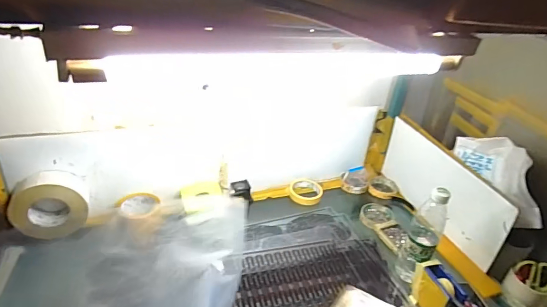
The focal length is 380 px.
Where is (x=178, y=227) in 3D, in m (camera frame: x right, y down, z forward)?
(-0.205, 0.160, 0.807)

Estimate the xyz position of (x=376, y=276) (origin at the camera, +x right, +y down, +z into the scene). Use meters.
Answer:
(0.227, 0.272, 0.831)

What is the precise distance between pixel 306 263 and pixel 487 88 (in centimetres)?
68.2

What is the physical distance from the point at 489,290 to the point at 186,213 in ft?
2.387

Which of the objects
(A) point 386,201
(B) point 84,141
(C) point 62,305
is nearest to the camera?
(C) point 62,305

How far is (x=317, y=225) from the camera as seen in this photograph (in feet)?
3.140

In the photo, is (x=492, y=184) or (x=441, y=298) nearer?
(x=441, y=298)

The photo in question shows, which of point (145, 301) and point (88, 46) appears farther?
point (145, 301)

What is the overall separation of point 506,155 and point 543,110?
0.174 meters

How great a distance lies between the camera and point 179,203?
0.906 meters

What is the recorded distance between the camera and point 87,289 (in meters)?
0.743

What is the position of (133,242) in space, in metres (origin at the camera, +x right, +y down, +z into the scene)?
(-0.297, 0.189, 0.796)

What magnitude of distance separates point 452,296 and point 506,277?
0.845 feet

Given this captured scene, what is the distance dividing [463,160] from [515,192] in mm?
136

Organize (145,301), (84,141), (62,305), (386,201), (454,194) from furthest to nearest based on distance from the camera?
(386,201) → (454,194) → (84,141) → (62,305) → (145,301)

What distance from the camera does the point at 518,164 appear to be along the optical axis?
79.2 centimetres

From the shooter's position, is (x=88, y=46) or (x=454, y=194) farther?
(x=454, y=194)

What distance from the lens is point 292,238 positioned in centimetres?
91.5

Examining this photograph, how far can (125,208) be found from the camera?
89.4 cm

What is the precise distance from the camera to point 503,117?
978mm

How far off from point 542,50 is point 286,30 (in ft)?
2.361

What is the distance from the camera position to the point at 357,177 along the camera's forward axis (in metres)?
1.152

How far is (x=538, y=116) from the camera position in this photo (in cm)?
89.3
